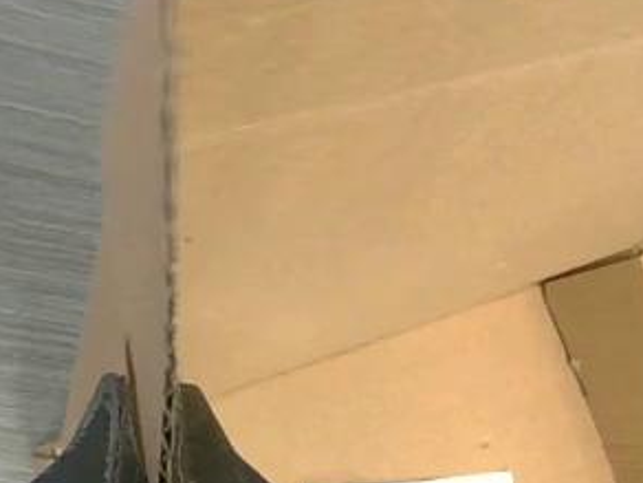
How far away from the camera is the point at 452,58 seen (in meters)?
0.157

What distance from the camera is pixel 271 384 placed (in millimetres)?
373

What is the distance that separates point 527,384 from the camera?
42.4cm

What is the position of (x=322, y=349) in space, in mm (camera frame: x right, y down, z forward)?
(0, 44, 355)

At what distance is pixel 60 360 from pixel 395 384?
0.150 metres

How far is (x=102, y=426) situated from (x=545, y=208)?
0.633 ft

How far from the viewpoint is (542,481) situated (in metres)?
0.416

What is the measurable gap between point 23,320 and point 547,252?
0.204 meters

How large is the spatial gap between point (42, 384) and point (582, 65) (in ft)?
0.782

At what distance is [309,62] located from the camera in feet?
0.451

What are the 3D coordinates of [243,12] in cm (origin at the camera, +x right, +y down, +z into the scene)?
(-1.1, -3.1, 11.8)

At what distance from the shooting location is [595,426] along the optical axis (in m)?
0.433

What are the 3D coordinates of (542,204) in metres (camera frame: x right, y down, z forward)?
(0.063, -0.010, 0.268)

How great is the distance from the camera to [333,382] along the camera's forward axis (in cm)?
38.4

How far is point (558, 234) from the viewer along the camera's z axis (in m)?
0.317

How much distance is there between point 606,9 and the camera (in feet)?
0.542

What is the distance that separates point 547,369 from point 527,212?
177 mm
